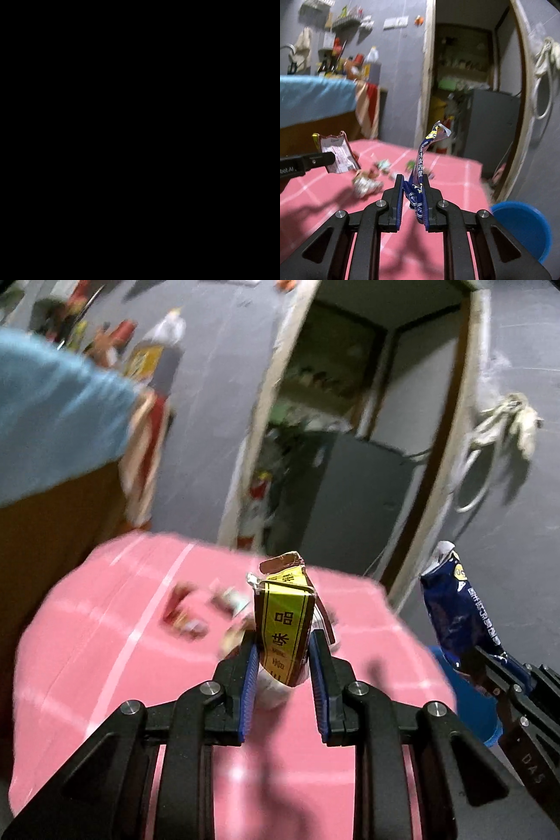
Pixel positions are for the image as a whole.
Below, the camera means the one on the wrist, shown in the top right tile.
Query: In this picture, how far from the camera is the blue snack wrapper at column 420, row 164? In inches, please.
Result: ~4.9 in
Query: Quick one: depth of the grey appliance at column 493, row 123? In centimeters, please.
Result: ~103.4 cm
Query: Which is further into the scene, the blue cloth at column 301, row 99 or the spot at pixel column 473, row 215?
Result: the blue cloth at column 301, row 99
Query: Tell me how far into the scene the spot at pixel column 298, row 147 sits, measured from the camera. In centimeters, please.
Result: ~25.4 cm
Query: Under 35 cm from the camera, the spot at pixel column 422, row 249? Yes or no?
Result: yes
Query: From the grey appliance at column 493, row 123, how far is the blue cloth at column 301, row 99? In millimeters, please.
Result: ~1252 mm
